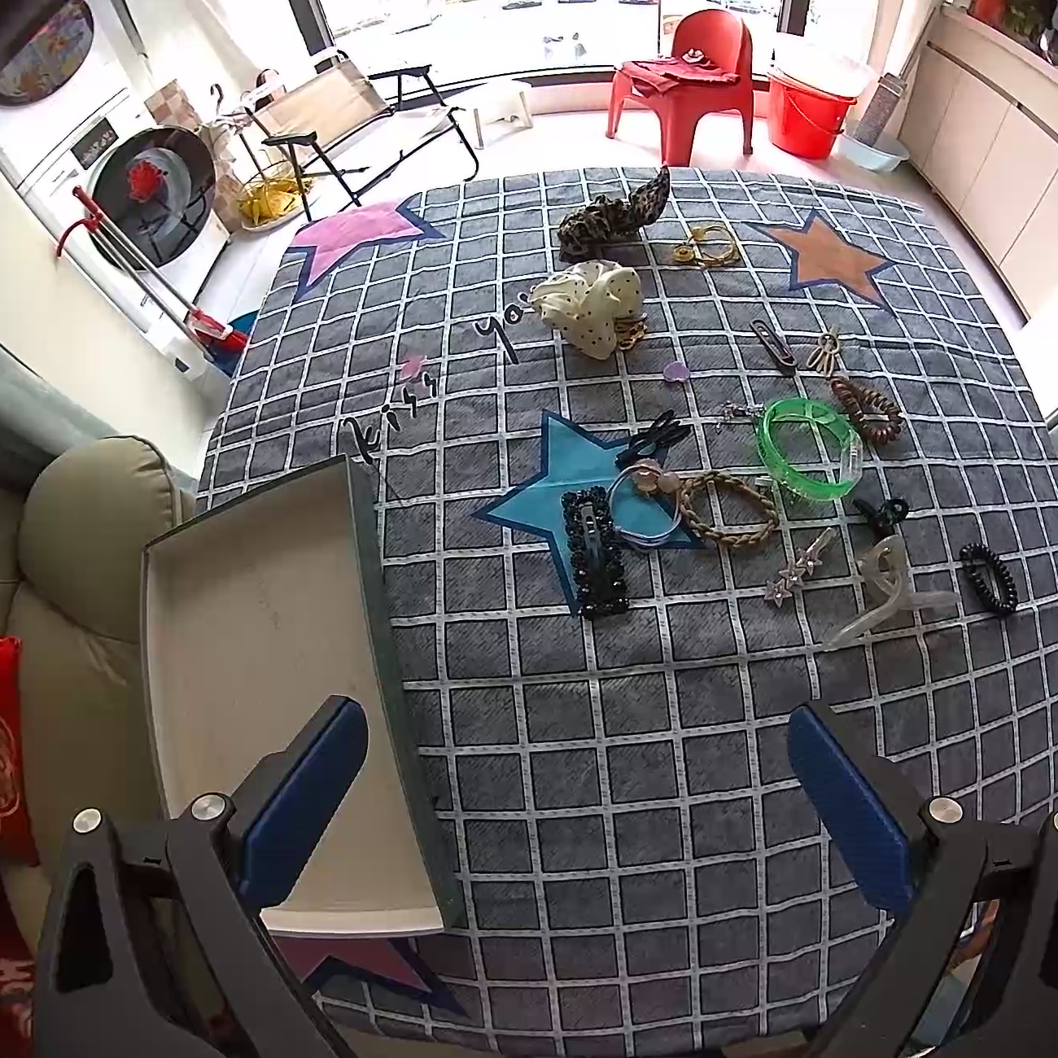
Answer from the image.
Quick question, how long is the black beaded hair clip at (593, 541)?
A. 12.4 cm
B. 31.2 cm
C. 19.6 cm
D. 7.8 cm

D

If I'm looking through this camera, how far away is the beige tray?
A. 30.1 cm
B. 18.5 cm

A

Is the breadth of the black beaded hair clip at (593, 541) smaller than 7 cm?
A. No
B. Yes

B

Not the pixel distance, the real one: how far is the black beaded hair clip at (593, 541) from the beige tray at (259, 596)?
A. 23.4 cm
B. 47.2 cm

A

